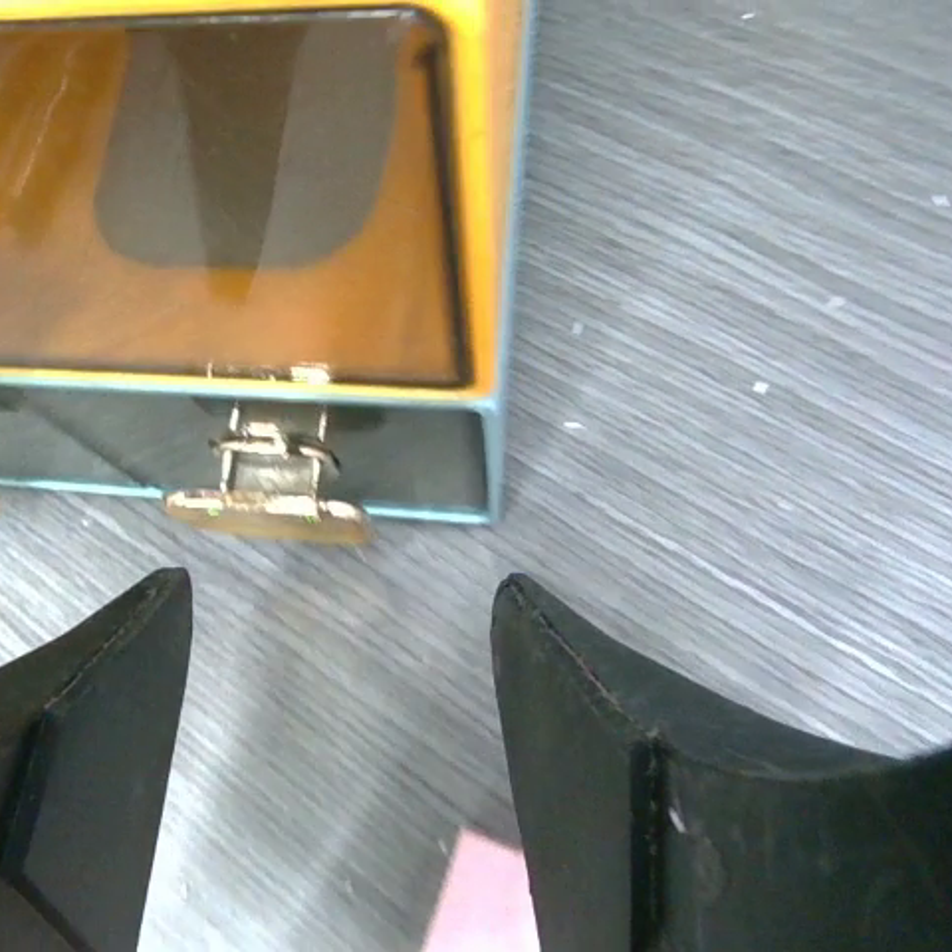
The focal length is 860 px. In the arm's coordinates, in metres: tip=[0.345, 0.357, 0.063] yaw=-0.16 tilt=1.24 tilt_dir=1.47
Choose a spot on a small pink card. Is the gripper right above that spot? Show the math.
Small pink card: pixel (494, 893)
Where the gripper would land: (372, 637)
Gap right in the picture ≈ 0.023 m
Gap up in the picture ≈ -0.051 m
Picture right, in the arm's axes = (cos(yaw), sin(yaw)) = (cos(-0.16), sin(-0.16)) = (0.987, -0.159)
Picture up, in the arm's axes = (-sin(yaw), cos(yaw)) = (0.159, 0.987)
Move = gap right × picture right + gap up × picture up = 0.023 × (0.987, -0.159) + (-0.051) × (0.159, 0.987) = (0.015, -0.054) m
New position = tip + move = (0.345, 0.357) + (0.015, -0.054) = (0.360, 0.303) m
Distance to move = √(0.015² + (-0.054)²) = 0.056 m
Lined up (within 0.02 m)? 0.056 ≥ 0.02, so no
